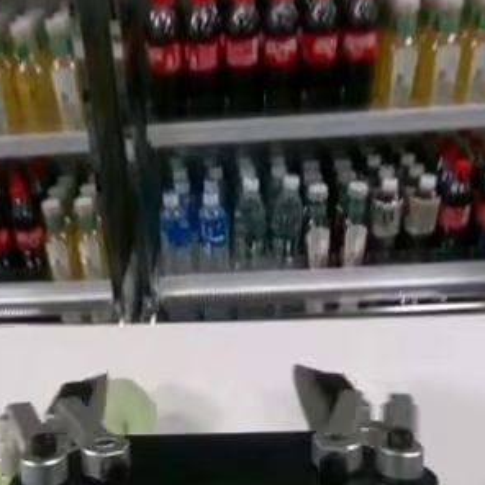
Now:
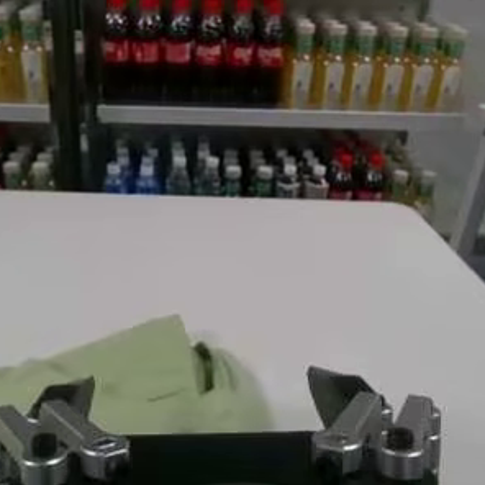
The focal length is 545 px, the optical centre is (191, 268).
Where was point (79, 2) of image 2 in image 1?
[115, 3]
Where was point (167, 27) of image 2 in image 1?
[227, 21]
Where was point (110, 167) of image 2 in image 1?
[166, 198]
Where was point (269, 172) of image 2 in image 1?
[363, 190]
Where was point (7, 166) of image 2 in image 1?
[46, 205]
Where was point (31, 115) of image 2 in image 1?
[68, 145]
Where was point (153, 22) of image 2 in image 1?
[209, 17]
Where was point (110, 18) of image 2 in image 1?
[156, 19]
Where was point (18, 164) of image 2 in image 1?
[59, 202]
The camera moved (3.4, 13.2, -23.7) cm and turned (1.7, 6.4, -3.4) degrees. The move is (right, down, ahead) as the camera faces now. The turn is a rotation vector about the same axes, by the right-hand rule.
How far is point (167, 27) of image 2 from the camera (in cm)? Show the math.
Match in image 1: (227, 21)
Lens distortion: small
Corrected for the turn = (227, 21) rotated by (-1.7, -6.4, 3.4) degrees = (180, 42)
Parallax in y = 42 - 27 = 15 px
Pixels from centre = 42 - 268 = -226 px
Depth = (focal length * move down - pixels from centre * move ahead) / parallax = (545 * 13.2 - (-226) * (-23.7)) / 15 = (7194 - 5356.2) / 15 = 1837.8 / 15 = 122.5 cm
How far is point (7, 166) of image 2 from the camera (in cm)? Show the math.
Match in image 1: (46, 205)
Lens distortion: small
Corrected for the turn = (46, 205) rotated by (-1.7, -6.4, 3.4) degrees = (-17, 209)
Parallax in y = 209 - 166 = 43 px
Pixels from centre = 209 - 268 = -59 px
Depth = (focal length * move down - pixels from centre * move ahead) / parallax = (545 * 13.2 - (-59) * (-23.7)) / 43 = (7194 - 1398.3) / 43 = 5795.7 / 43 = 134.8 cm
